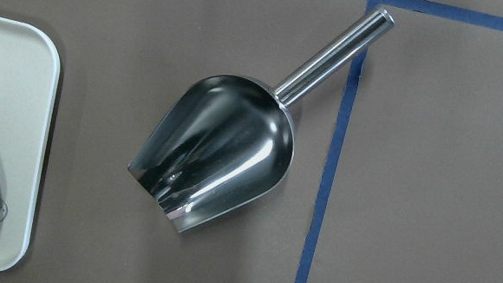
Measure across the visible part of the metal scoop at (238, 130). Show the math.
Physical size: about 23.1 cm
Endpoints: (156, 199), (385, 10)
Apparent size = sqrt((385 - 156)^2 + (199 - 10)^2) = 297 px
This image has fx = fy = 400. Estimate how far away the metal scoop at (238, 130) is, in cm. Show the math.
Depth = focal length * physical size / apparent size = 400 * 23.1 / 297 = 31.1 cm
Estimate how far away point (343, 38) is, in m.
0.270
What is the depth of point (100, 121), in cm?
34.5
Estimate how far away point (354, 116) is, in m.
0.327
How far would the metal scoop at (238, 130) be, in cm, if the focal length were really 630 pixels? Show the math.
Depth = focal length * physical size / apparent size = 630 * 23.1 / 297 = 49.0 cm
